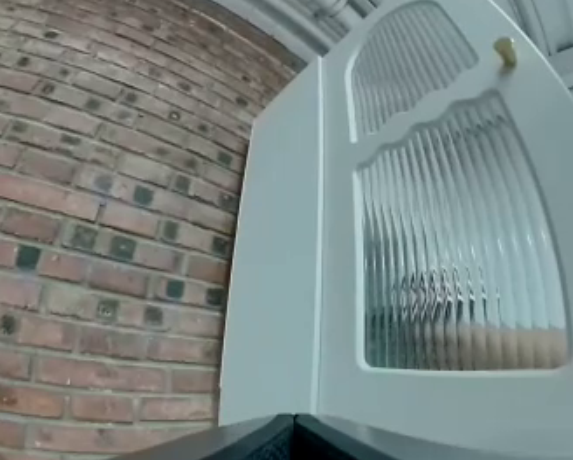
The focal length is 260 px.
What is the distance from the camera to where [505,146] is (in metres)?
0.19

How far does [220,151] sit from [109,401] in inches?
24.13

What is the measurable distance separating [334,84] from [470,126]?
293mm

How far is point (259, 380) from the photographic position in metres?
0.34

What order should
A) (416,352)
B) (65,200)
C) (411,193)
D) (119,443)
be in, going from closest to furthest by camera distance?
(416,352) < (411,193) < (119,443) < (65,200)

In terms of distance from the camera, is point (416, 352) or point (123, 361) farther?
point (123, 361)

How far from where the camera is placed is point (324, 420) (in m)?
0.08

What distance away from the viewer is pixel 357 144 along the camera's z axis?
35.3 cm

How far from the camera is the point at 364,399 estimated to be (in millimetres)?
211

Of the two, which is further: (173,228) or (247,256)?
(173,228)

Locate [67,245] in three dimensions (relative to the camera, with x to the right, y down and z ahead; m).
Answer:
(-0.391, 0.010, 0.399)

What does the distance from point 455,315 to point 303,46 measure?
1.27 metres

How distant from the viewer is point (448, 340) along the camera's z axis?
0.579ft

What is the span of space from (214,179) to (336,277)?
17.72 inches

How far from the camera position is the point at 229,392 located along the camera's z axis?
392 mm

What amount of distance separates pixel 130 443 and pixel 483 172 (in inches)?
25.05

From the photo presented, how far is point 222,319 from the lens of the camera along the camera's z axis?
53.7 centimetres

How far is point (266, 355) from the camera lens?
347 mm

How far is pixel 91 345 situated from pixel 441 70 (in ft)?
2.12

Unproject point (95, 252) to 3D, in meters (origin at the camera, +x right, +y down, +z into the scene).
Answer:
(-0.349, 0.027, 0.426)

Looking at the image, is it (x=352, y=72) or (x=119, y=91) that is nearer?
(x=352, y=72)

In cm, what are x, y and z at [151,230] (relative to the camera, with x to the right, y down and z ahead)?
(-27.2, -0.8, 50.8)

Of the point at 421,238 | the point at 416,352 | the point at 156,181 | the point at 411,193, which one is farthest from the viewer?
the point at 156,181
